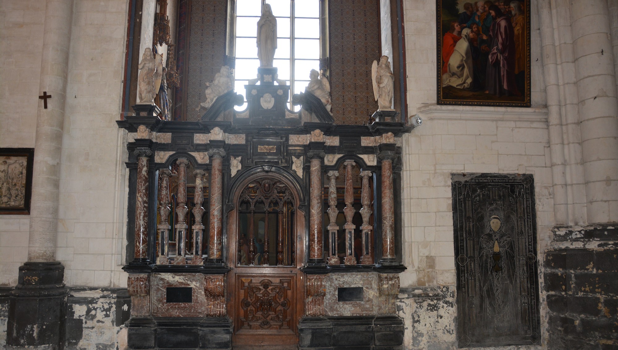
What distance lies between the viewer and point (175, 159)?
7.04 metres

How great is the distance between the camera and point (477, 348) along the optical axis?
22.4 ft

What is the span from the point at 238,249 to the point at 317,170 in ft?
5.46

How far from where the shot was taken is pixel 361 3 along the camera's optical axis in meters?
11.3

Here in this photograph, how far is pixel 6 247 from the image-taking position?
6.70 metres

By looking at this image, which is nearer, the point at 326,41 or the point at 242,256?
the point at 242,256

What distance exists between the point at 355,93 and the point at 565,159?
5.10 metres

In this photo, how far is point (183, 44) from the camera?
10938 millimetres

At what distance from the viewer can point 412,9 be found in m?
7.54

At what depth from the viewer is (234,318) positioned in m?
6.77

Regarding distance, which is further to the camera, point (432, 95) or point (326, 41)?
point (326, 41)

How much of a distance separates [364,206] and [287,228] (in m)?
1.26

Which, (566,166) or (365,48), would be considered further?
(365,48)

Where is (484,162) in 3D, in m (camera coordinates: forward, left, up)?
(7.24, -2.70, 0.19)

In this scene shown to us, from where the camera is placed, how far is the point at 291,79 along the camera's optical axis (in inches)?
441

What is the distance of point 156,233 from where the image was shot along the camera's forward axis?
6.91 m

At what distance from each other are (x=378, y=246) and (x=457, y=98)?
262 cm

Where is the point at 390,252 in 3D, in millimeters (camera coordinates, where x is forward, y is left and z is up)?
(6801, -1176, -1116)

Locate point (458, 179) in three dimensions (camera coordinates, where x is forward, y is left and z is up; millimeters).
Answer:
(7148, -2265, -75)

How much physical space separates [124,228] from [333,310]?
3263 mm

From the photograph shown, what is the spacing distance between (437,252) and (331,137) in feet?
7.61
